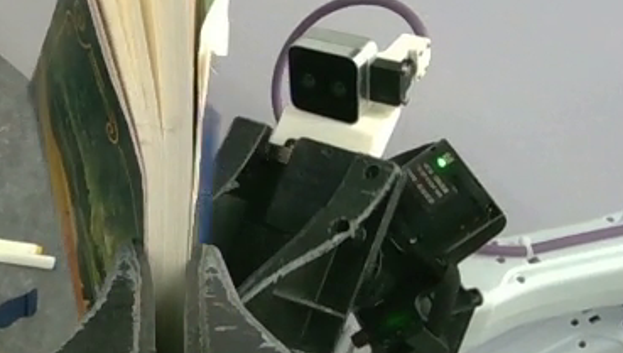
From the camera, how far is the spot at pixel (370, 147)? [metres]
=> It's about 0.385 m away.
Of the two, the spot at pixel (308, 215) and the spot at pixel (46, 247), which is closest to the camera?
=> That would be the spot at pixel (308, 215).
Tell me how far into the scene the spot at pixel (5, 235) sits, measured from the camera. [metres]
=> It's 0.703 m away.
